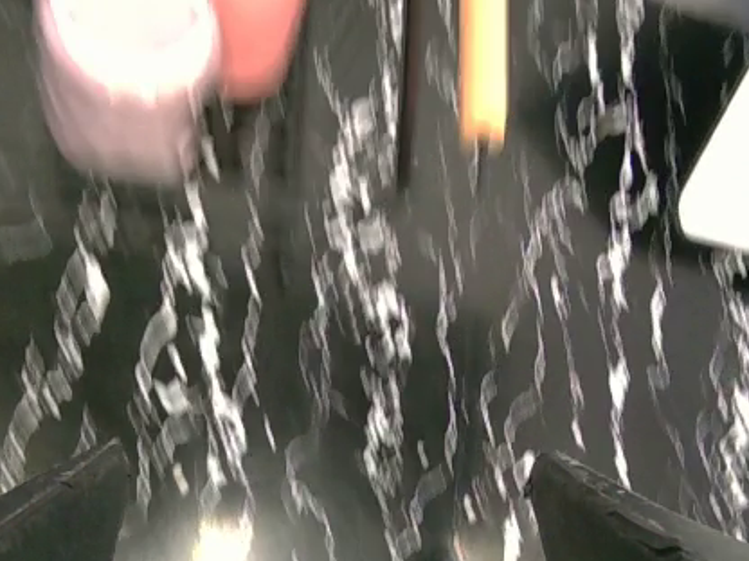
Input: Would a gripper nudging the mauve cup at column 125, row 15 straight to the image's vertical midline push it left or right?
Output: Right
Input: One statement says the mauve cup is right of the image centre; another says it is left. Which should be accepted, the second or the first?
Output: The second
